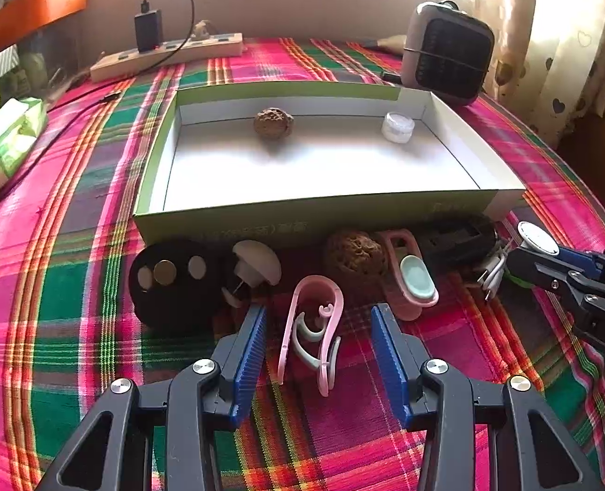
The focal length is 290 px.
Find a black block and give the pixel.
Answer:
(455, 243)

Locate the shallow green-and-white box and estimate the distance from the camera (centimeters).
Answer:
(319, 210), 13.2 centimeters

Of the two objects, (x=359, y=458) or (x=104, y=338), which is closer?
(x=359, y=458)

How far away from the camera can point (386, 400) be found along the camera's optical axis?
0.356 feet

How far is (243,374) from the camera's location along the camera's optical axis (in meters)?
0.08

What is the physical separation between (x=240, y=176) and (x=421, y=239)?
4.71 inches

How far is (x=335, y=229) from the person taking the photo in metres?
0.15

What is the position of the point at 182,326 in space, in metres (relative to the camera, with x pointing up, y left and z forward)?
(-0.035, 0.053, 0.116)

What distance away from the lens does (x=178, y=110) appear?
0.20 m

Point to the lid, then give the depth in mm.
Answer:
[538, 238], 132 mm

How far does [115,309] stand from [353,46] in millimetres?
589

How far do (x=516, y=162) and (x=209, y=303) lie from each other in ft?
1.09

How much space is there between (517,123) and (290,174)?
41.8cm

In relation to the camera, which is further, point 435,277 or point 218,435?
point 435,277

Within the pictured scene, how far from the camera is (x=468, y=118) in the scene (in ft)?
0.99

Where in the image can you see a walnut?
(273, 122)

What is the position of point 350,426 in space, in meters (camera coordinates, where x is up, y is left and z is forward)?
(-0.075, -0.019, 0.101)

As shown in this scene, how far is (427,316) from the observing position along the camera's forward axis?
0.14m

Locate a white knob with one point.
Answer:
(256, 264)

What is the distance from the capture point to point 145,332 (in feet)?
0.39

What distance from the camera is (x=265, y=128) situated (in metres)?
0.20

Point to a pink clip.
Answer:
(290, 327)

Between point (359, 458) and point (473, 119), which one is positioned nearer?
point (359, 458)
